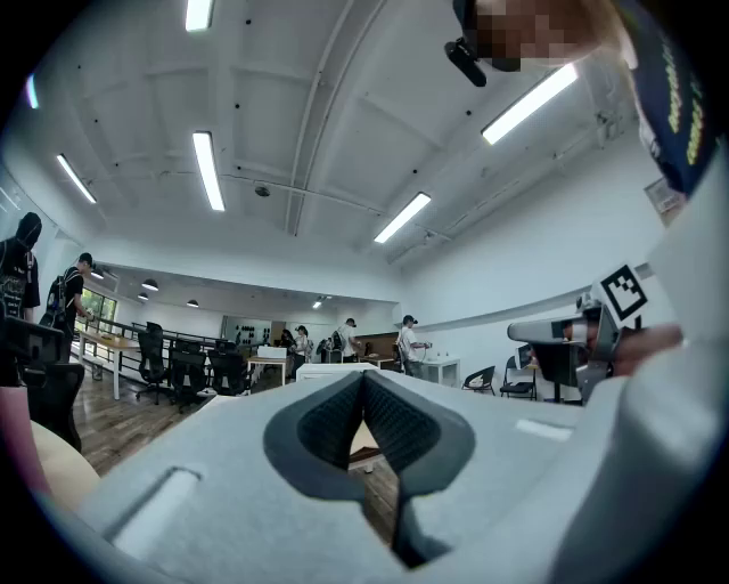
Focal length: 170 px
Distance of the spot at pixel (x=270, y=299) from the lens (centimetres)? 467.4
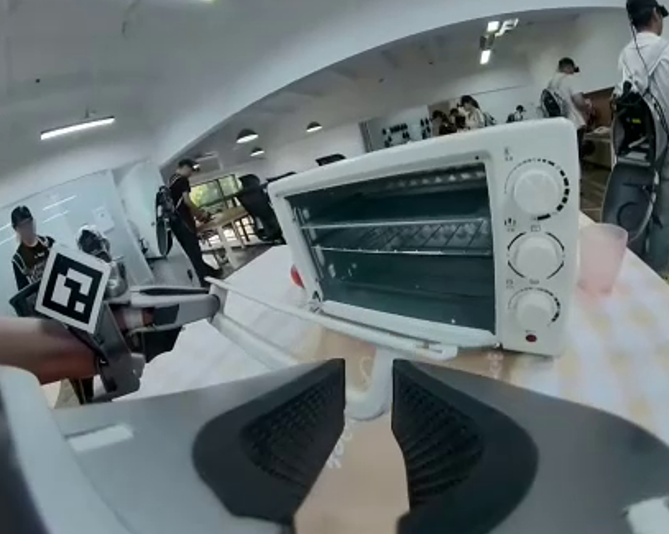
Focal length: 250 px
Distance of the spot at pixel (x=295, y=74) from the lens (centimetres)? 247.9
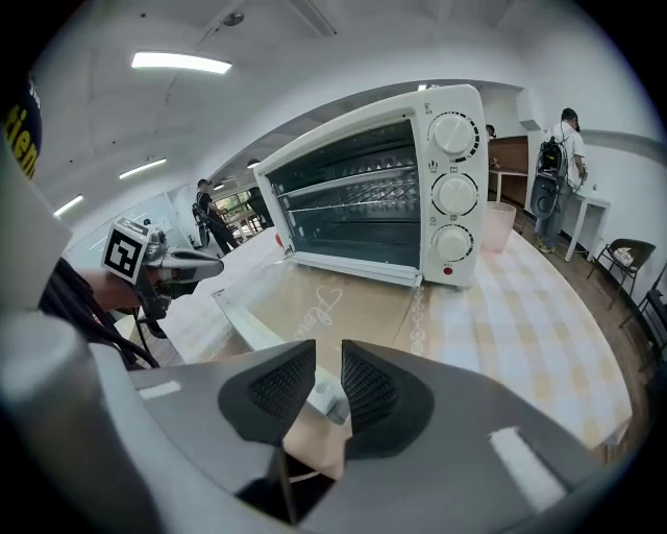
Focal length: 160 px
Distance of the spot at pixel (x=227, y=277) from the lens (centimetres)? 49.5
